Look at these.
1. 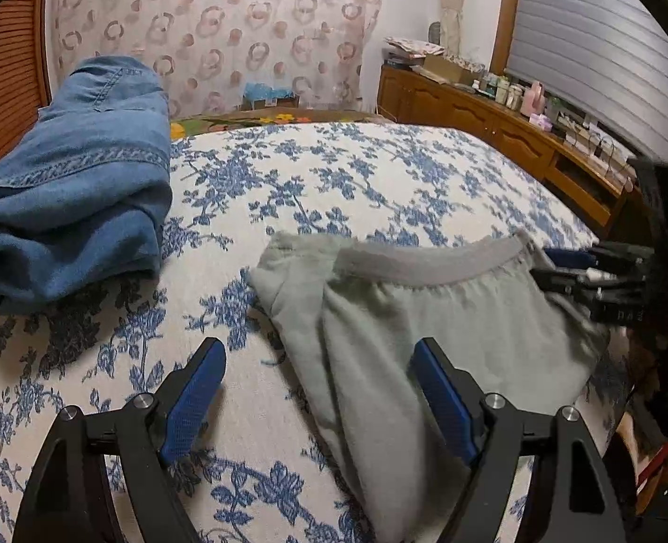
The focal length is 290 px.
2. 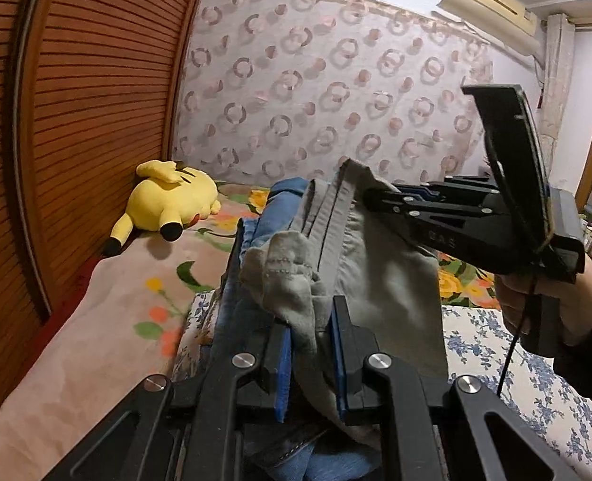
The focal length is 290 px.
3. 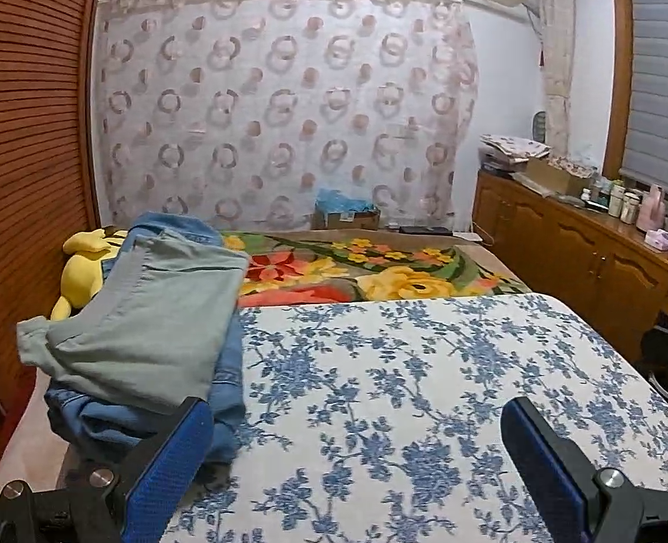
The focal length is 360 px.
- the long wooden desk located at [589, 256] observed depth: 135 cm
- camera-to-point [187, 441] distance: 9 cm
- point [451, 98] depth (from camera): 198 cm
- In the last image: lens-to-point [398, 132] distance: 205 cm
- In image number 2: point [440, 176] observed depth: 197 cm
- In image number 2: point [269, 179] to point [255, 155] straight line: 20 cm
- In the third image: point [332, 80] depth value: 189 cm
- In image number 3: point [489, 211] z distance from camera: 216 cm
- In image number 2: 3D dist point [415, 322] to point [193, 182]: 93 cm
